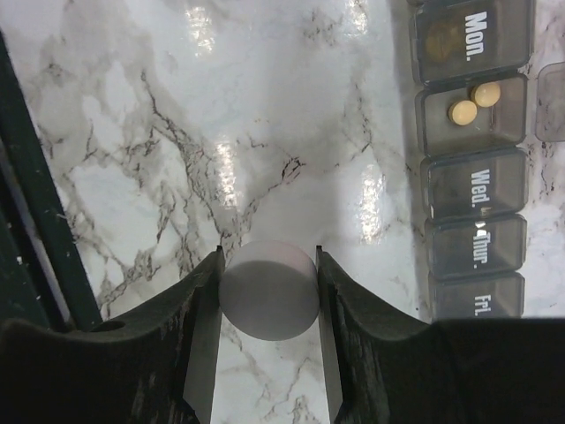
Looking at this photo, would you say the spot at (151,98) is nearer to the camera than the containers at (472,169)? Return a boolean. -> False
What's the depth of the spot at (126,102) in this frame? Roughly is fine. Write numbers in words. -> Sixteen centimetres.
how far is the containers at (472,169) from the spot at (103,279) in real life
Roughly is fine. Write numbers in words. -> Twenty centimetres.
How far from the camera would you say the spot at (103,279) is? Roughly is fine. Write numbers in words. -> Twenty centimetres.
